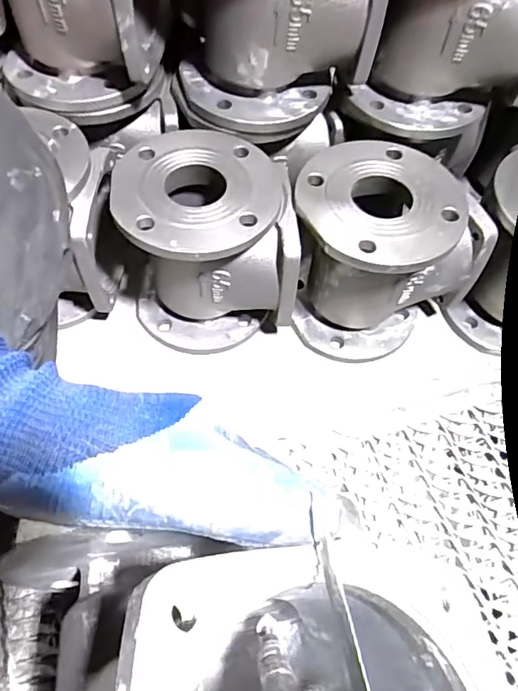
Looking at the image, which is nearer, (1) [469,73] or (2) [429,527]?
(2) [429,527]

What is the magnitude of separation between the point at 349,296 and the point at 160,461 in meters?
0.463

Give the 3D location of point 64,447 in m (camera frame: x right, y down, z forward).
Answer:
(-0.065, 0.034, 0.179)

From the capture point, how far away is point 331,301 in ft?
2.086

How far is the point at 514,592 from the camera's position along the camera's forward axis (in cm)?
36.2

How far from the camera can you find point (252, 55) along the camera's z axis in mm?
548

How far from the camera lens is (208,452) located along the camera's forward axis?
19.1 centimetres

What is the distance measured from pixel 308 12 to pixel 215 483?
1.626ft

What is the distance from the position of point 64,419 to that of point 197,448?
4.7 centimetres

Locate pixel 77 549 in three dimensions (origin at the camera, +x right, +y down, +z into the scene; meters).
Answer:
(-0.077, 0.087, 0.228)

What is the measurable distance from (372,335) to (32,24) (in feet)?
1.691

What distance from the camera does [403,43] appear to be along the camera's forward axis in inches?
22.01

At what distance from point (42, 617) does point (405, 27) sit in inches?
24.19

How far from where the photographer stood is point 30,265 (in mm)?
287

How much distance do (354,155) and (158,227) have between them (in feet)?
0.753

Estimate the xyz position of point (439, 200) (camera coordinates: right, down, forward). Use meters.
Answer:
(0.189, -0.152, 0.561)

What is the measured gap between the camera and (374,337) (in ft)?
2.248

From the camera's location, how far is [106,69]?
0.607 meters

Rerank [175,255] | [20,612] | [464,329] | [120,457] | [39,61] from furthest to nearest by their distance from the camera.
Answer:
1. [464,329]
2. [39,61]
3. [175,255]
4. [20,612]
5. [120,457]

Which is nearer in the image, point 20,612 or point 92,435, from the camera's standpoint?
point 92,435

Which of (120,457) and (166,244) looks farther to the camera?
(166,244)

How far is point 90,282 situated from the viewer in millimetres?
617

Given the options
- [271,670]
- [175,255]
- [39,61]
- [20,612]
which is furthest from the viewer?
[39,61]
